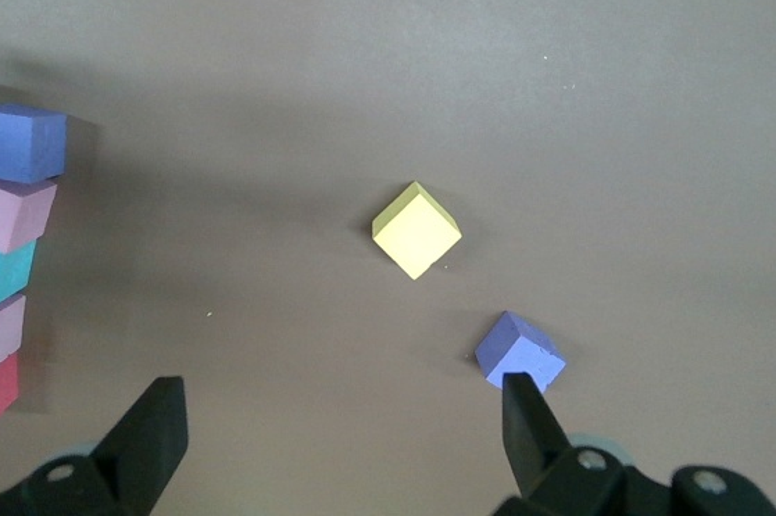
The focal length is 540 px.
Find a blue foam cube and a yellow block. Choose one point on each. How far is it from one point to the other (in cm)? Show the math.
Blue foam cube: pixel (514, 346), depth ≈ 52.8 cm
Yellow block: pixel (415, 230), depth ≈ 50.1 cm
Offset across the image ≈ 15.3 cm
Depth offset = 52.8 - 50.1 = 2.7 cm
Straight-line distance = √(offset across the image² + depth offset²) = √(15.3² + 2.7²) = 15.5 cm
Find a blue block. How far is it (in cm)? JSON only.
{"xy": [14, 140], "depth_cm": 47.9}
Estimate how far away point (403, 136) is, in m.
0.542
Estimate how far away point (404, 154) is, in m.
0.546
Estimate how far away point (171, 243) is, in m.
0.563
